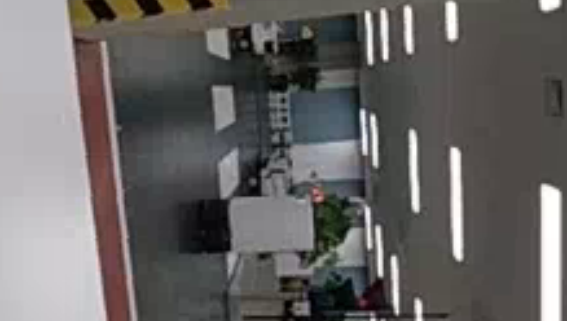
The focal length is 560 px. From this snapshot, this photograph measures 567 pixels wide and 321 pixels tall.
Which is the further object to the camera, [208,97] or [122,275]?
[208,97]

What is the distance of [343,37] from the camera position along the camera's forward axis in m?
10.462

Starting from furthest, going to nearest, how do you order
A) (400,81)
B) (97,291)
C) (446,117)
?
1. (400,81)
2. (446,117)
3. (97,291)

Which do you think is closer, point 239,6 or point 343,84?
point 239,6

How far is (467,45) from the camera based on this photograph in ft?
20.460

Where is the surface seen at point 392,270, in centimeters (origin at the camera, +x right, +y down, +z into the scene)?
(174.5, 181.7, 954.9)

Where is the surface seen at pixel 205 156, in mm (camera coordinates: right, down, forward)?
(-837, -41, 5923)

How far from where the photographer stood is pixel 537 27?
441.5cm

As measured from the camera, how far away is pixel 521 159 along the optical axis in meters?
4.896

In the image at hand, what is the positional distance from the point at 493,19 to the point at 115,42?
3.633 meters

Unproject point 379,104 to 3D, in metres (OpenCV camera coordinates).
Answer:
(1.563, -0.933, 9.808)

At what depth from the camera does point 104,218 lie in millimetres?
2835

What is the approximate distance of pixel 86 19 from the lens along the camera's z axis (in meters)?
2.144

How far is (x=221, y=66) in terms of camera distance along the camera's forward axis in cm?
735.0

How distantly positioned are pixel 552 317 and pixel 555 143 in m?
1.257

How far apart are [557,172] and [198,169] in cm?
298.9

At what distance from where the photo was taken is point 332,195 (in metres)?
10.277

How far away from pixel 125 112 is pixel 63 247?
2908 mm

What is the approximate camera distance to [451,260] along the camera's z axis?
727.6 centimetres

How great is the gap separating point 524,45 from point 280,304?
16.432 feet

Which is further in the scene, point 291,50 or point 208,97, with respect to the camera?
point 291,50

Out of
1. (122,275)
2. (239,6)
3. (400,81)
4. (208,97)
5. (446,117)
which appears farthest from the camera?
(400,81)

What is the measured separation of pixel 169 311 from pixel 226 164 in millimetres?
3517
